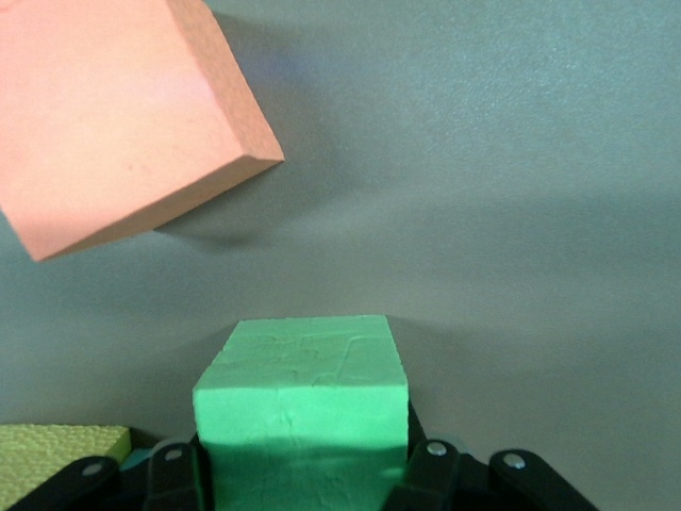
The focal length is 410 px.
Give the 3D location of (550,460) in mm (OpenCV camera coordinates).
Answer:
(90, 88, 177)

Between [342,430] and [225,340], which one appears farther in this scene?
[225,340]

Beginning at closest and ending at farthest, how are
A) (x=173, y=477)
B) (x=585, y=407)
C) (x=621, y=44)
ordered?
(x=173, y=477) < (x=621, y=44) < (x=585, y=407)

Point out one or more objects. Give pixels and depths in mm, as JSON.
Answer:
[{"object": "green block", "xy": [303, 399], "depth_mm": 105}]

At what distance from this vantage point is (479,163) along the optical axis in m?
0.154

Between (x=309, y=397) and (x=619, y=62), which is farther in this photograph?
(x=619, y=62)

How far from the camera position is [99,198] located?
10.0cm

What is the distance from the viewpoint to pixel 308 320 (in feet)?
0.534

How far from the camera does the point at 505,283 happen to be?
6.38 inches

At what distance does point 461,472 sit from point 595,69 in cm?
14.2

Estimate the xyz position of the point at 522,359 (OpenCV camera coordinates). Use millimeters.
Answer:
(74, 42, 168)

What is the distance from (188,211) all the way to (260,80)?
0.185 feet

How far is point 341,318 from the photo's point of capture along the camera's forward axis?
16.5 centimetres

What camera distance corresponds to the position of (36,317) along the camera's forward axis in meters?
0.172

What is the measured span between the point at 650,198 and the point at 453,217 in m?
0.074

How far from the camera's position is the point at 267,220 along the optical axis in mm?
160

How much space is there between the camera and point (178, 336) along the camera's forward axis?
0.171m

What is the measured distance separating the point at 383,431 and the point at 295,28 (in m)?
0.136
